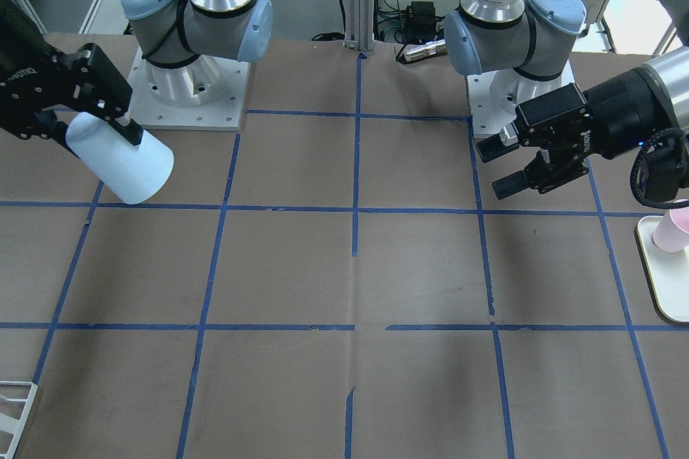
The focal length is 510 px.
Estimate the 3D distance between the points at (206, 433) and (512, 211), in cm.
66.1
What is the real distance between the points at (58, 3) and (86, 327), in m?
2.41
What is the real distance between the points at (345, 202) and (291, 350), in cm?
30.9
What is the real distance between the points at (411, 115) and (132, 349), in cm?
70.4
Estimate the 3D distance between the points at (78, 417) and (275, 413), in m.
0.29
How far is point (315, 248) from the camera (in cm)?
93.0
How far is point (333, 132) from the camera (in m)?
1.06
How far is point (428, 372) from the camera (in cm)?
82.2
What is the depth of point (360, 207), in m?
0.97
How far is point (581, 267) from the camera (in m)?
0.94
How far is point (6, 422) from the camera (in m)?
0.72
